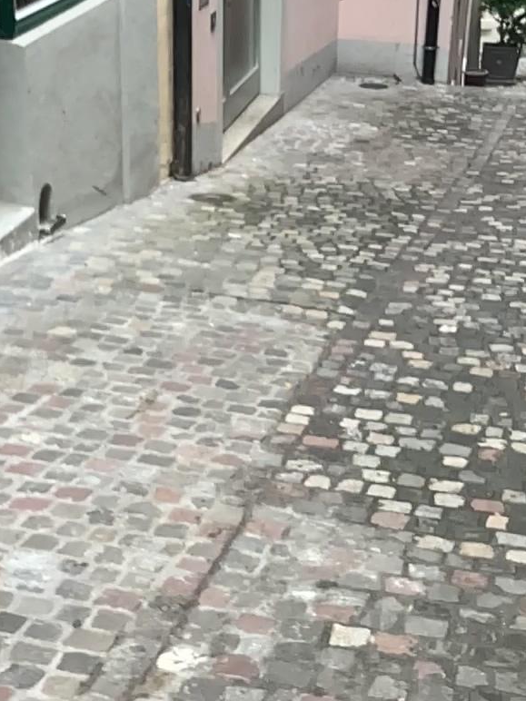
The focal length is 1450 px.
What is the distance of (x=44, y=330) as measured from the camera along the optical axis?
493 centimetres

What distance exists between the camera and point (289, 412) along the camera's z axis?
175 inches

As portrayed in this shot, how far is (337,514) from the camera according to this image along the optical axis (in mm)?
3831

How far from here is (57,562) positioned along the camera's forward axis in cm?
347

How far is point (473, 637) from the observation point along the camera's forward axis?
326 cm

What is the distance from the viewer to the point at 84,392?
14.7 feet

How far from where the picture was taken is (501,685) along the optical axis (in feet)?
10.0

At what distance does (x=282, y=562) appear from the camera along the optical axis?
140 inches

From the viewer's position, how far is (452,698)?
9.85 ft
